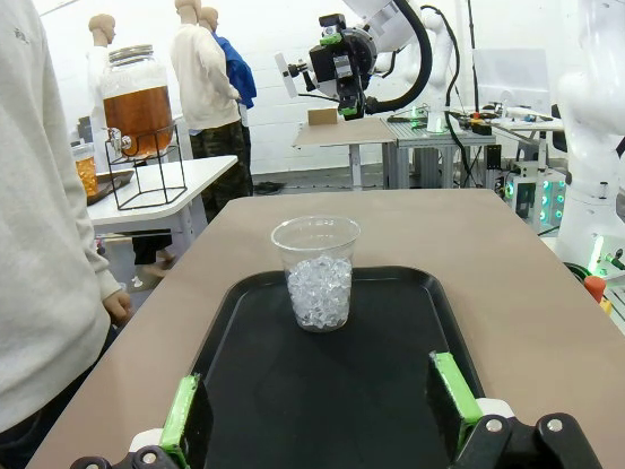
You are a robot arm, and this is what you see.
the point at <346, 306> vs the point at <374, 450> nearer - the point at <374, 450>
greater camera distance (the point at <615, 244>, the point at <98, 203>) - the point at <98, 203>
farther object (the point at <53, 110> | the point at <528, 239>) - the point at <528, 239>
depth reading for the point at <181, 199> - 91 centimetres
